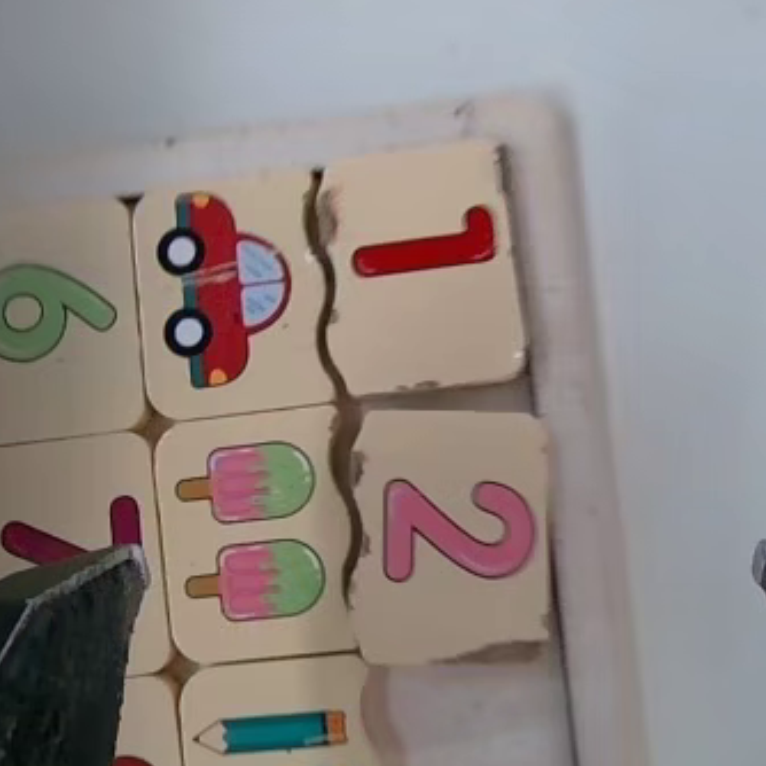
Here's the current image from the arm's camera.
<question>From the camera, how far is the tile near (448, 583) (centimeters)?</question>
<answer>12.9 centimeters.</answer>
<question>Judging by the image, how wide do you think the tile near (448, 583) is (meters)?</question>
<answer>0.026 meters.</answer>
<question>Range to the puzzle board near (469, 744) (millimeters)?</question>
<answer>131 millimeters.</answer>
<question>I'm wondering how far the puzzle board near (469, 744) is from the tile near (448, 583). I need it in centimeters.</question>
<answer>2.4 centimeters.</answer>
